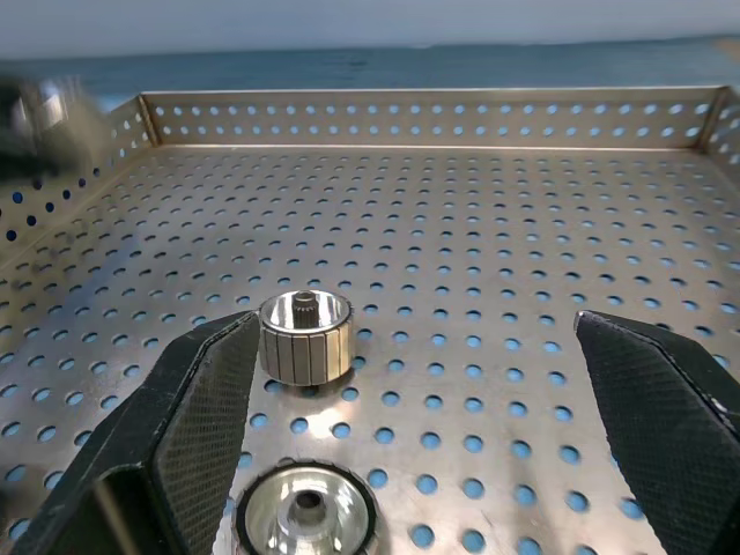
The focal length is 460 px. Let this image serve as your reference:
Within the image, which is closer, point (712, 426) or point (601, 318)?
point (712, 426)

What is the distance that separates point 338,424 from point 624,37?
53.3 cm

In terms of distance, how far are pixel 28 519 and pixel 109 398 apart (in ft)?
0.152

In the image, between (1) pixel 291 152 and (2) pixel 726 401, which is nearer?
(2) pixel 726 401

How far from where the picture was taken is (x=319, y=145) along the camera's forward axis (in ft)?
1.151

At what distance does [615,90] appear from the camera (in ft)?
1.000

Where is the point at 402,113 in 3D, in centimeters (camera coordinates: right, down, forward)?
(3.0, -12.1, 33.2)

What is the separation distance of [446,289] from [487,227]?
0.181ft

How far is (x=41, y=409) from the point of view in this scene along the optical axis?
177 mm

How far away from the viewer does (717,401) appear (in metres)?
0.063

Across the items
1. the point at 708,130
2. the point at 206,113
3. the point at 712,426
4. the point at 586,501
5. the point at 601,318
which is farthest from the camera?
the point at 206,113

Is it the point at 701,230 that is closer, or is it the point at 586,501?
the point at 586,501

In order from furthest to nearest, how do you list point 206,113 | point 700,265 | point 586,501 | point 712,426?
point 206,113 → point 700,265 → point 586,501 → point 712,426

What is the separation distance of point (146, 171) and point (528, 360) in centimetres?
29.7

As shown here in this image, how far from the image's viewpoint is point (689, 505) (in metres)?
0.066

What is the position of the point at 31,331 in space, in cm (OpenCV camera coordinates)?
(-15.7, 2.4, 21.5)

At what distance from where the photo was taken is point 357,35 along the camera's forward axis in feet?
1.764

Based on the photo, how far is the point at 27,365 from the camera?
0.195 m

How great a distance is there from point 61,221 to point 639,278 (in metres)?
0.328

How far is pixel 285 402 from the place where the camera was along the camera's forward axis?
172mm

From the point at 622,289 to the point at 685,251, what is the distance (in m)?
0.048

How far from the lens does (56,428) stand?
6.68 inches

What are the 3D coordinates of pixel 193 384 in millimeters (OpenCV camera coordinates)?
(-25, 16, 68)
